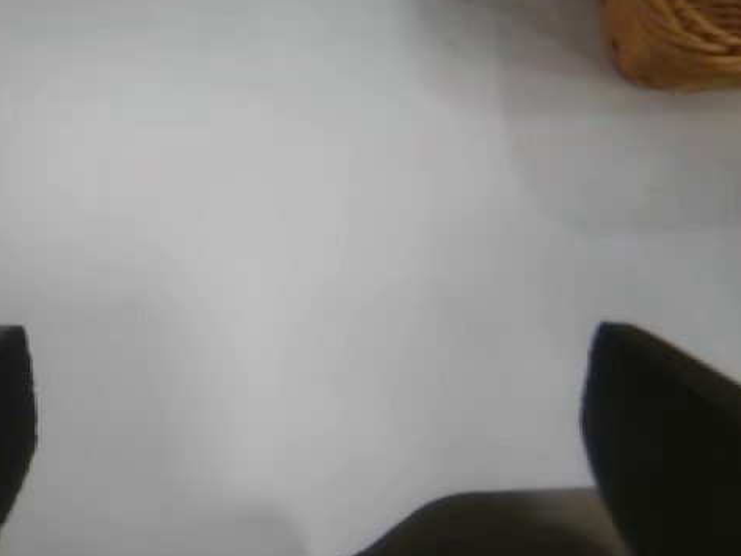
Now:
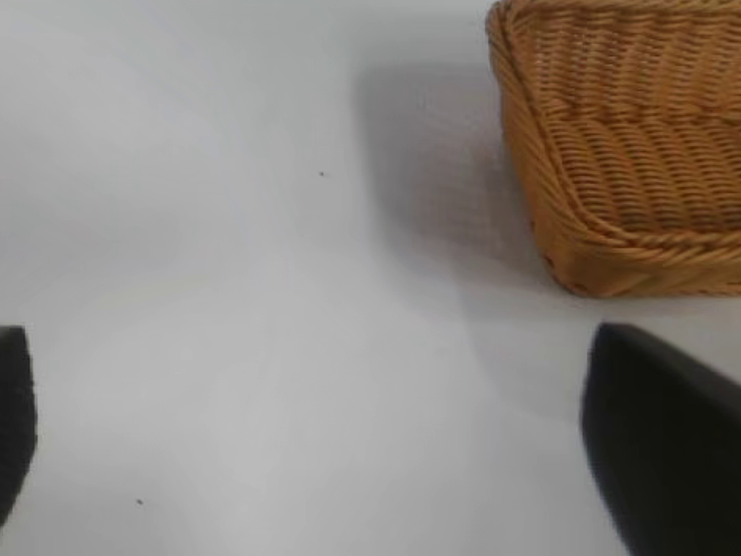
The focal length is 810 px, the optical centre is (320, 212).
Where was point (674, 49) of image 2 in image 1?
out of view
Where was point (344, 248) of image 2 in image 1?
[369, 15]
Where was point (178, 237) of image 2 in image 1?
out of view
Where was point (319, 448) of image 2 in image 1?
[328, 258]
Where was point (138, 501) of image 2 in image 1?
[129, 310]
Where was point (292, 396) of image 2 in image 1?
[300, 196]
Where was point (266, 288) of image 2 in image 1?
[273, 62]
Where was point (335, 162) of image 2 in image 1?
out of view
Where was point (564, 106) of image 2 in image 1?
out of view
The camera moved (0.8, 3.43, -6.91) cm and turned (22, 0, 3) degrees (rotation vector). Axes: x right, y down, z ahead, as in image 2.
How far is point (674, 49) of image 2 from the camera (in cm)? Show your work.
In image 1: out of view, so can't triangulate
Estimated depth: about 50.2 cm
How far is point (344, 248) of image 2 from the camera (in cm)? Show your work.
In image 1: (369, 15)
Lens distortion: small
Corrected for the turn = (369, 15) rotated by (-22, 0, -3) degrees = (366, 328)
Parallax in y = 328 - 248 = 80 px
Pixels from centre = 328 - 212 = 116 px
Depth = (focal length * move down - pixels from centre * move ahead) / parallax = (810 * 3.43 - 116 * (-6.91)) / 80 = (2778.3 - (-801.56)) / 80 = 3579.86 / 80 = 44.7 cm
